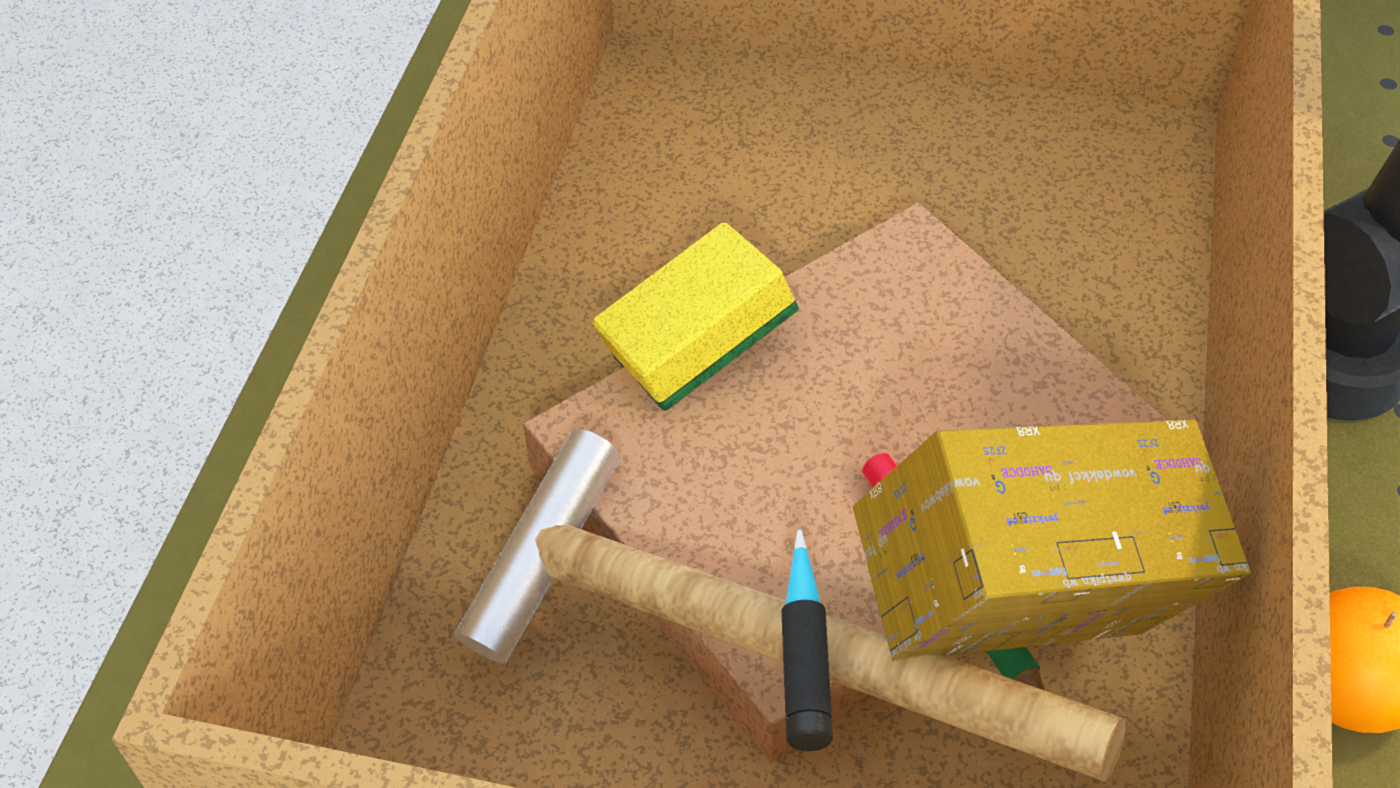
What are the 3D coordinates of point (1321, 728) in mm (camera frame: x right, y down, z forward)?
(208, 112, 542)

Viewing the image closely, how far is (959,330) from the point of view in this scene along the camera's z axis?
0.819 metres

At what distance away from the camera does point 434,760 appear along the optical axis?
0.720m

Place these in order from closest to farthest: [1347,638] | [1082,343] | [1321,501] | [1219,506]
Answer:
[1321,501]
[1219,506]
[1347,638]
[1082,343]

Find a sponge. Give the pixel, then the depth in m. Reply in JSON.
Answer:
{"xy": [696, 315], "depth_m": 0.779}

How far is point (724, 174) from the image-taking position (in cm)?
94.5

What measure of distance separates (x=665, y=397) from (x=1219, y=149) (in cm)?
38.0

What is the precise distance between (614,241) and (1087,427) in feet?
1.180

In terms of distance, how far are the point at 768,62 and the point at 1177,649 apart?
45.1cm

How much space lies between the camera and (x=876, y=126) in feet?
3.178

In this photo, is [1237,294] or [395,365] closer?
[395,365]

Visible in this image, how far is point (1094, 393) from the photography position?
793 millimetres

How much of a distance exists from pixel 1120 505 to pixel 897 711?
0.167 metres

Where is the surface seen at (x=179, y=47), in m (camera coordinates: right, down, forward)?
(-0.672, -0.447, 2.086)

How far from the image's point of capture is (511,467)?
2.683ft

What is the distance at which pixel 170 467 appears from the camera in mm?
1675

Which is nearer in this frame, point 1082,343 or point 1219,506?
point 1219,506

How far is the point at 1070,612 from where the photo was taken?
0.626 metres

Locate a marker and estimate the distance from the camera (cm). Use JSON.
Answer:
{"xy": [805, 658], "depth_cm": 63.3}
